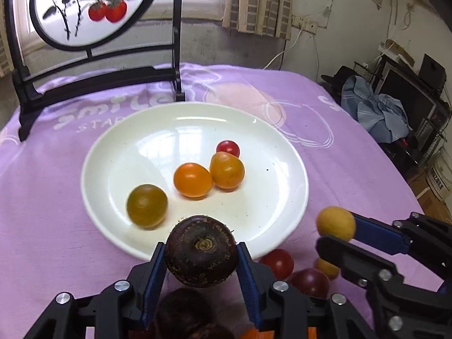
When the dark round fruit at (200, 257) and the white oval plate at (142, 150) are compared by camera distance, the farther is the white oval plate.
